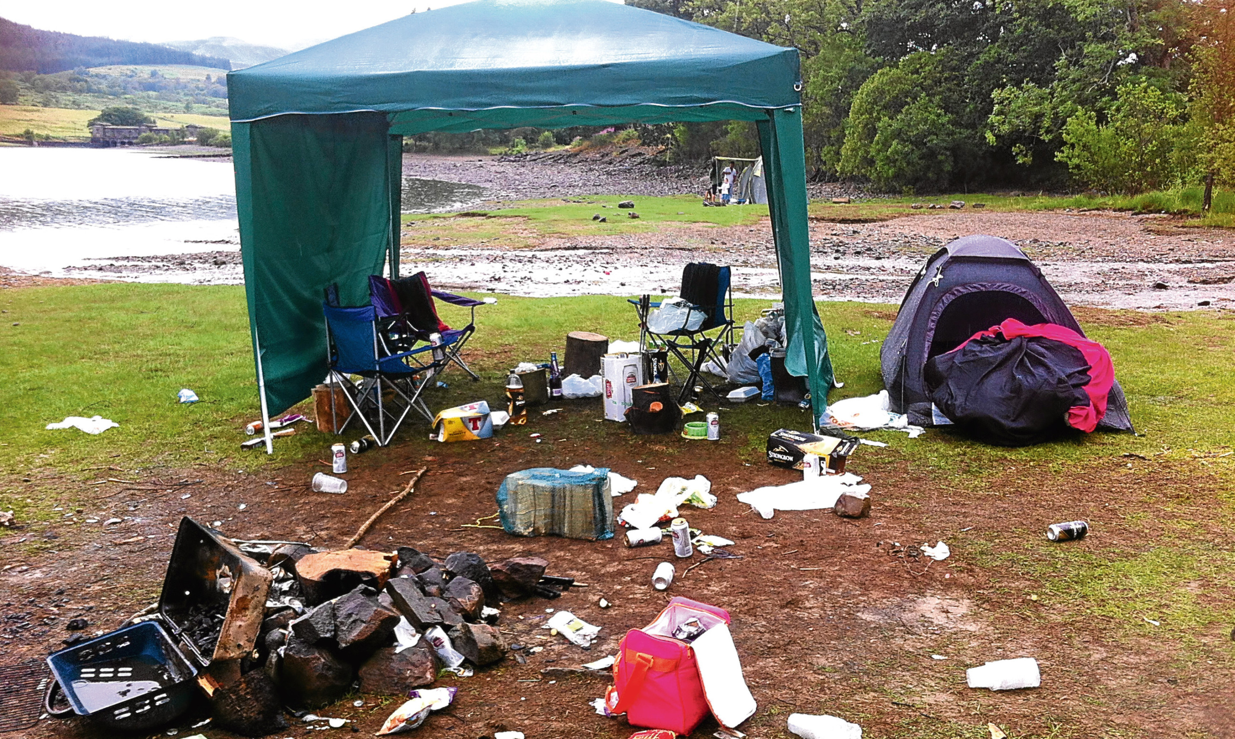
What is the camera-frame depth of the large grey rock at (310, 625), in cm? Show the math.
Edge pixels: (293, 636), (335, 613)
True size across the line of sight ~ 17.1 cm
Apparent size = sqrt((335 - 293)**2 + (636 - 613)**2) = 48 px
Focal length ~ 890 px
Distance = focal length * true size / apparent size = 890 * 17.1 / 48 = 317.1 cm
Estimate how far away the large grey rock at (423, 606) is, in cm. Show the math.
Edge pixels: (388, 579), (459, 624)
True size across the line of sight ~ 32.8 cm
Apparent size = sqrt((459 - 388)**2 + (624 - 579)**2) = 84 px
Distance = focal length * true size / apparent size = 890 * 32.8 / 84 = 347.5 cm
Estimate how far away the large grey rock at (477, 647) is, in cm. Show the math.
Edge pixels: (452, 645), (505, 645)
True size across the line of sight ~ 20.2 cm
Apparent size = 505 - 452 = 53 px
Distance = focal length * true size / apparent size = 890 * 20.2 / 53 = 339.2 cm
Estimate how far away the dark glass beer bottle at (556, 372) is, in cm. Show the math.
Edge pixels: (554, 351), (556, 398)
True size across the line of sight ~ 38.7 cm
Apparent size = sqrt((556 - 554)**2 + (398 - 351)**2) = 47 px
Distance = focal length * true size / apparent size = 890 * 38.7 / 47 = 732.8 cm
